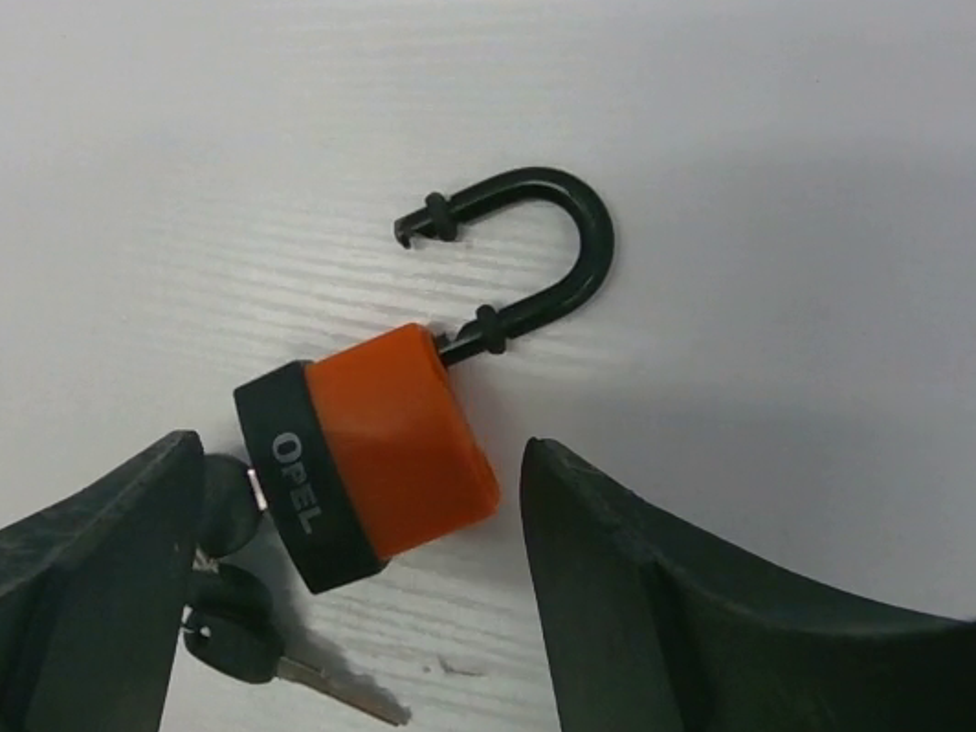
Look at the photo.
Is the padlock at a distance of less than 20 mm from the tips of the gripper fingers? Yep
